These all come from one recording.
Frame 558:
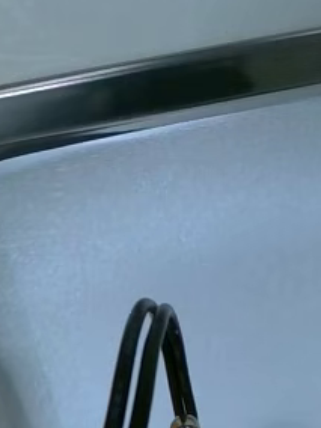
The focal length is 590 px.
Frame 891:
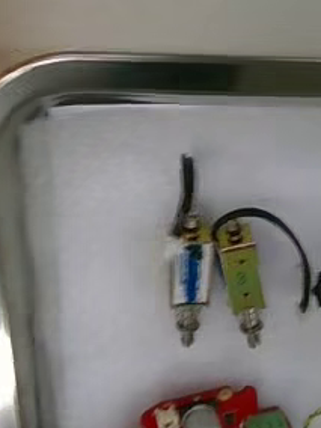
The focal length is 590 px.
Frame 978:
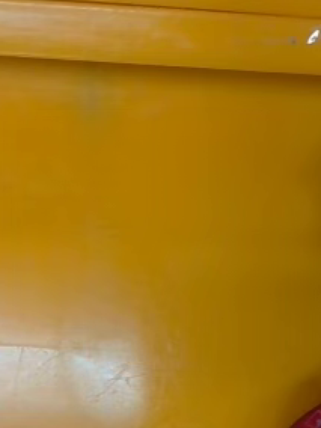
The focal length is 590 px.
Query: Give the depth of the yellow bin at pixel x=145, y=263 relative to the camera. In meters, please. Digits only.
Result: 0.25
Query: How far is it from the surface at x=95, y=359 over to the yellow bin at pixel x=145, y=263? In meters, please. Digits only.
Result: 0.05
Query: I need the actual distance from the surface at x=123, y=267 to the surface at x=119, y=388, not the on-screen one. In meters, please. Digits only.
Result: 0.06
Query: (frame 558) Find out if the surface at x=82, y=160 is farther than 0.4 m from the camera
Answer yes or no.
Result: No.
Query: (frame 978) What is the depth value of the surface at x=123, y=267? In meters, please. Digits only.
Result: 0.26
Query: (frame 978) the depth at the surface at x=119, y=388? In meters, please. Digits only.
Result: 0.28
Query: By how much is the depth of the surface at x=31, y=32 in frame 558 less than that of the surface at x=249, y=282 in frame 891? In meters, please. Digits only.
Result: 0.07
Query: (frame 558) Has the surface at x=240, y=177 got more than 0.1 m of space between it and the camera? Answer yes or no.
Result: Yes.
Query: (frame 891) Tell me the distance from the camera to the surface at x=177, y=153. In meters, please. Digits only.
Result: 0.22
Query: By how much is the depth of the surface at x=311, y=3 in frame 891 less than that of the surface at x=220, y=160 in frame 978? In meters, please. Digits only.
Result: 0.04
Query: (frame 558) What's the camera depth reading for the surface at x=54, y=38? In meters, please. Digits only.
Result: 0.15
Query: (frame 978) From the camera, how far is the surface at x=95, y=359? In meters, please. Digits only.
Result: 0.27
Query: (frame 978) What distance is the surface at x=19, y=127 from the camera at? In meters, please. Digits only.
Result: 0.23
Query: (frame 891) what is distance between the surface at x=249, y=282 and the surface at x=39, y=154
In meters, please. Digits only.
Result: 0.09
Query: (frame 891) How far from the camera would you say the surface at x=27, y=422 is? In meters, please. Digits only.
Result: 0.24
